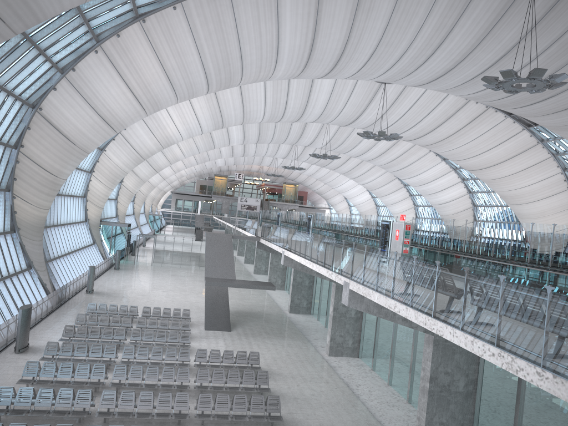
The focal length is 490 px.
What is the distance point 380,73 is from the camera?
3309 centimetres

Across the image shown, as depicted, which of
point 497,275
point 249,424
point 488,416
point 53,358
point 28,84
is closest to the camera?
point 497,275

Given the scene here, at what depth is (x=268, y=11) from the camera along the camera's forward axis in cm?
2513

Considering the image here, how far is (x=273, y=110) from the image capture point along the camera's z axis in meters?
47.0

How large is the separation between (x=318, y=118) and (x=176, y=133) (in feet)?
47.5

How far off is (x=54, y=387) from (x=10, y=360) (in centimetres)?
342

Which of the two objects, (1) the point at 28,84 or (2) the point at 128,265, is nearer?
(1) the point at 28,84

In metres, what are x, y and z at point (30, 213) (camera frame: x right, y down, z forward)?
(-14.26, 0.05, 27.65)

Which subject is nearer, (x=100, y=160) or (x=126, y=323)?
(x=126, y=323)

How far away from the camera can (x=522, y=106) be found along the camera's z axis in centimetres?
3573

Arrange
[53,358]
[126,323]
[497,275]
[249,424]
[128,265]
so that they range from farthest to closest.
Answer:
1. [128,265]
2. [126,323]
3. [53,358]
4. [249,424]
5. [497,275]

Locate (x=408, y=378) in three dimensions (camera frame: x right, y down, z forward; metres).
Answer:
(4.86, 6.45, 19.22)

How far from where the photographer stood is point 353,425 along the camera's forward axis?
52.8ft

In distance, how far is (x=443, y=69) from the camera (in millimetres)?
31703

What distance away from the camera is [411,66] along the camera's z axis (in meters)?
31.7

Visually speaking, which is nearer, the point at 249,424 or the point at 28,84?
the point at 249,424

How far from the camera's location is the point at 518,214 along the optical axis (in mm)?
56850

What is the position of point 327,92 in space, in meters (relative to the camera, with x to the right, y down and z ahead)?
(3.97, -11.01, 44.90)

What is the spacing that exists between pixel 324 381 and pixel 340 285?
215 inches

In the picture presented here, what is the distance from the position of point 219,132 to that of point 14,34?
49446 mm

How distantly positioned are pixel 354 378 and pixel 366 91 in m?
30.2

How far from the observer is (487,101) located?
3700cm

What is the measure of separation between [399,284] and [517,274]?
5346mm
